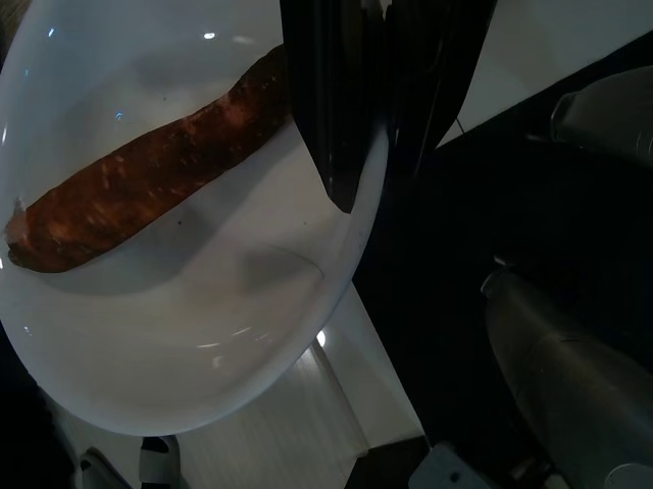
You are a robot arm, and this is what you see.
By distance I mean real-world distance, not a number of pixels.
Input: Please compute the straight-line distance between the spot at pixel (311, 258) and the spot at pixel (171, 197). No need to be exact.
Output: About 70 mm
Input: Looking at this photo, what's the depth of the spot at pixel (171, 197)? No need to be exact.
Output: About 163 mm
Input: camera to the spot at pixel (302, 120) distance pls
No need to be exact.
Output: About 72 mm
Input: dist the spot at pixel (218, 309) to the spot at pixel (302, 120)? No need to be exact.
Output: About 89 mm
Input: Give the depth of the spot at pixel (296, 260) relative to the camera. No need to be exact.
Output: About 133 mm
